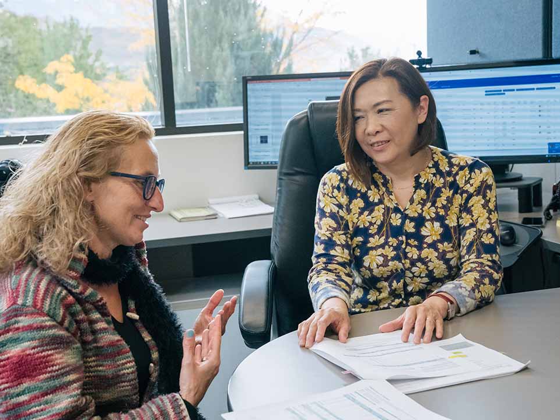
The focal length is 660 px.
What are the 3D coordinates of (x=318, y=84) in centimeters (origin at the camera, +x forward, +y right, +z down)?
(261, 15, -49)

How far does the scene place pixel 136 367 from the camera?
118 cm

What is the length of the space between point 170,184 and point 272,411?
1.82m

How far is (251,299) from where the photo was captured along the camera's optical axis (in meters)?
1.57

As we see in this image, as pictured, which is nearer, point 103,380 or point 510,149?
point 103,380

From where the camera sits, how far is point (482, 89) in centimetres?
240

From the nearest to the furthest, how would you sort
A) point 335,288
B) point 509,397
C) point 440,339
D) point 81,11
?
point 509,397 < point 440,339 < point 335,288 < point 81,11

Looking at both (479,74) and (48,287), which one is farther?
(479,74)

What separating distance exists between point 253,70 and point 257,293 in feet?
5.40

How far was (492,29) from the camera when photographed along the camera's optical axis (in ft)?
8.02

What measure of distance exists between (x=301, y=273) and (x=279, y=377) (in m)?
0.76

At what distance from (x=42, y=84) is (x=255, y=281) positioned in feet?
5.13

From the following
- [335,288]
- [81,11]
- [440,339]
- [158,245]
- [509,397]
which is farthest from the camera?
[81,11]

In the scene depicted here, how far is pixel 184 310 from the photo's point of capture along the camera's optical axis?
221 centimetres

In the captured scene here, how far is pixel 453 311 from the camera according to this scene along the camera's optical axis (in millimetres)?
1371

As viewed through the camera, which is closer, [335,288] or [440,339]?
[440,339]

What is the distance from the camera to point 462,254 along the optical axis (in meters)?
1.60

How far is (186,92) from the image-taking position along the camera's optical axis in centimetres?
290

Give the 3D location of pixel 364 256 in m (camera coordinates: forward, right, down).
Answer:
(1.66, 0.21, 0.12)

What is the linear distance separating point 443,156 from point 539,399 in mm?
834

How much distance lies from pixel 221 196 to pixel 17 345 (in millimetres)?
1850

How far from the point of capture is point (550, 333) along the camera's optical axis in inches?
49.2

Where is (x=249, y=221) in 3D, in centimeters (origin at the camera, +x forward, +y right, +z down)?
(237, -11, 4)
